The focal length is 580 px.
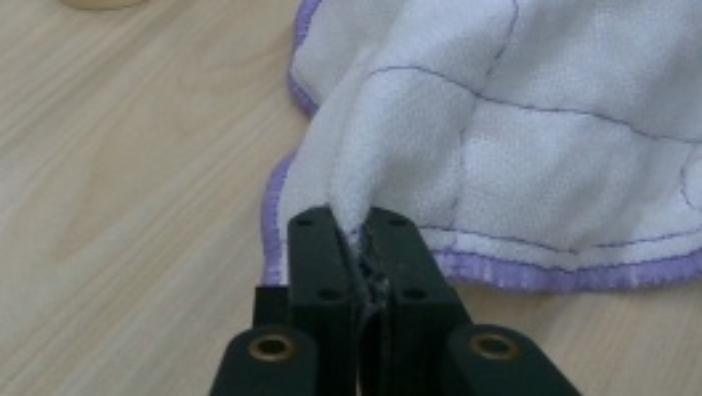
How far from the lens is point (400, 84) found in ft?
0.384

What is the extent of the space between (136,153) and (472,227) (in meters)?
0.117

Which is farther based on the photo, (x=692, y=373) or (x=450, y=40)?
(x=692, y=373)

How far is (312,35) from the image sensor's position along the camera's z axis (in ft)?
0.613

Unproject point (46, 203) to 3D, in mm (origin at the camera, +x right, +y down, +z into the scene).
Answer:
(-98, 2, 177)

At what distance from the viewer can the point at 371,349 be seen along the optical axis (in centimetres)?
8.3

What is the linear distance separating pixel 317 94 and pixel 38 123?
4.03 inches

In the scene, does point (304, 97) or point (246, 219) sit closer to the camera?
point (246, 219)

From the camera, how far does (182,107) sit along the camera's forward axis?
0.660 feet

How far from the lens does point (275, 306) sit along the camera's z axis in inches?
3.35

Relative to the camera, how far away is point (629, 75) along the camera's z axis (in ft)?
0.455

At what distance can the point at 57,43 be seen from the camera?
0.739 ft

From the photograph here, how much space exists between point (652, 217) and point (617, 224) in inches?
0.51

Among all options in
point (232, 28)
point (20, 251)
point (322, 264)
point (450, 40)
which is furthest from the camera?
point (232, 28)

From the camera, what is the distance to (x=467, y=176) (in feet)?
0.421

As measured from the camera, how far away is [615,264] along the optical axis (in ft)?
0.491

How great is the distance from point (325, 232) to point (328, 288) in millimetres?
17

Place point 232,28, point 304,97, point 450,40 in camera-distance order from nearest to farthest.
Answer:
point 450,40 → point 304,97 → point 232,28

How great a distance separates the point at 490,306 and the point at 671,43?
0.263 ft

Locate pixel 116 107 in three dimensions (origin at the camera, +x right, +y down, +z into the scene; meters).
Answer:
(-0.085, -0.033, 0.202)

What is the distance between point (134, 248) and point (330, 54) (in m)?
0.084

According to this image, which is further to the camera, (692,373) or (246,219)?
(246,219)

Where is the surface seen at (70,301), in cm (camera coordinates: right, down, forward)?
(-8.0, 2.9, 15.7)
